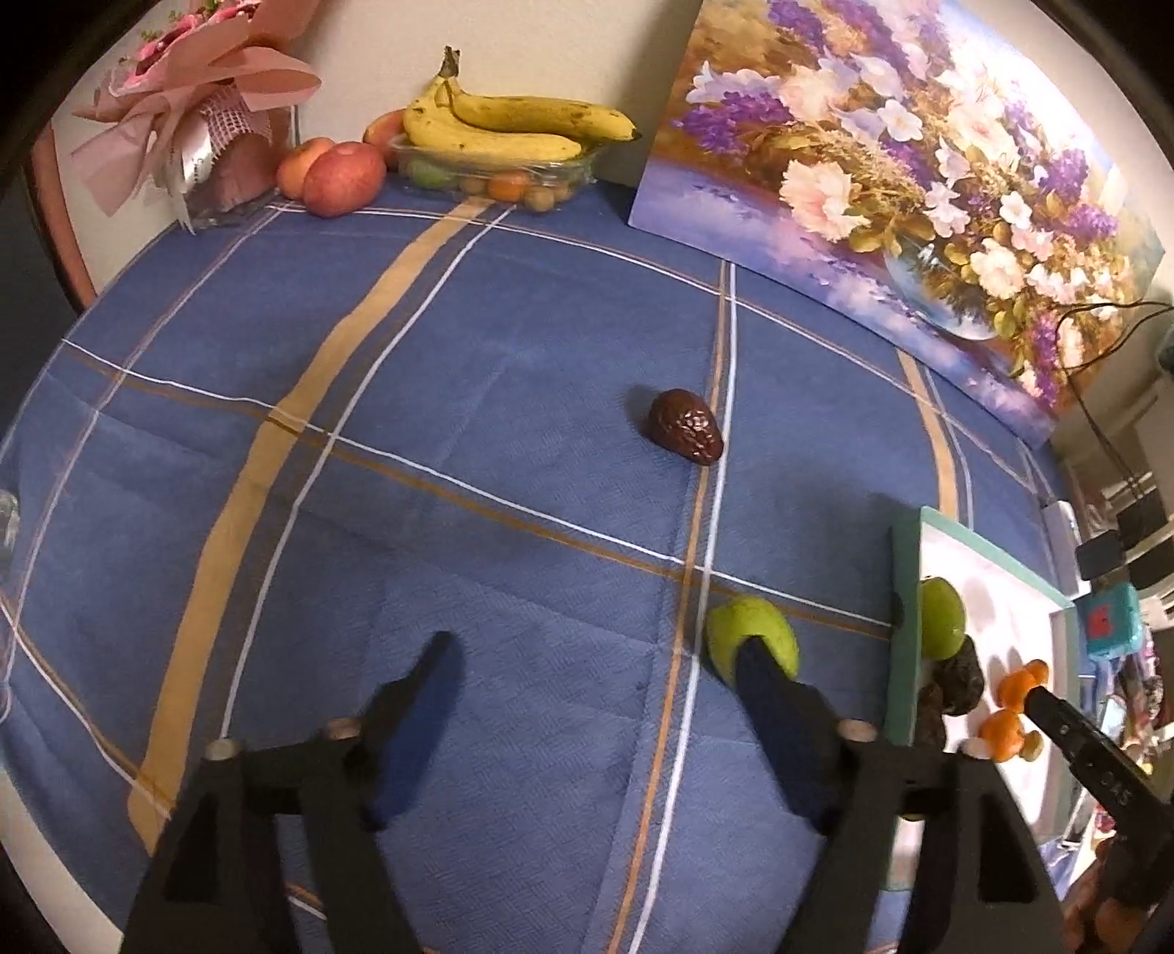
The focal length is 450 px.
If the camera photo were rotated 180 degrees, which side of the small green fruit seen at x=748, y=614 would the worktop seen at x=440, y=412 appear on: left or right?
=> Right
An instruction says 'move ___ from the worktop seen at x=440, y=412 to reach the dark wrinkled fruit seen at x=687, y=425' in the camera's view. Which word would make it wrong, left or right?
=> Left
